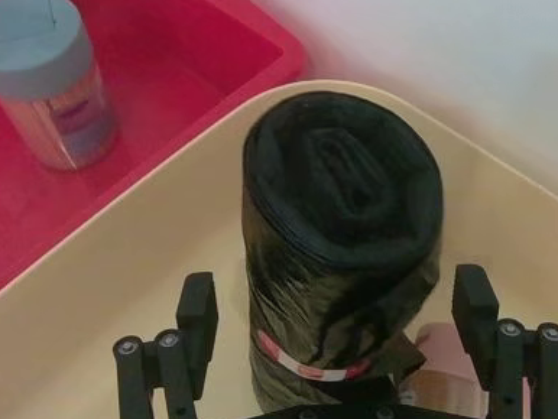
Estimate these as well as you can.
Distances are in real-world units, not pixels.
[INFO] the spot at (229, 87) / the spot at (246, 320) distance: 5.0in
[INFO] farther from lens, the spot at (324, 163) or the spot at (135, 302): the spot at (135, 302)
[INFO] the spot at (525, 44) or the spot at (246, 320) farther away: the spot at (246, 320)
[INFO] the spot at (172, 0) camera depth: 11.6in
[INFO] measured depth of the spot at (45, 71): 9.3in
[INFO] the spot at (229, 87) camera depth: 12.2in
